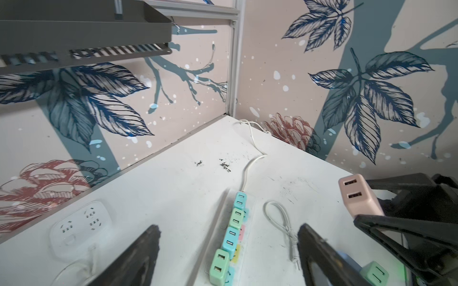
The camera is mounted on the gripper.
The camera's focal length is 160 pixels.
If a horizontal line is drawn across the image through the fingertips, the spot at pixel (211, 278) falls below it.
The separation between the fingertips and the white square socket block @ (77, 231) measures 17 in.
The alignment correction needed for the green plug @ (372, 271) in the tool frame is 10 in to the right and 9 in down.
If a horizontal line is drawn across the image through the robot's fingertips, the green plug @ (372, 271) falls below it.
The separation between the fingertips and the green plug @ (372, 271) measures 14 in.
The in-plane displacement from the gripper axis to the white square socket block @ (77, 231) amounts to 13 in to the left and 9 in down.
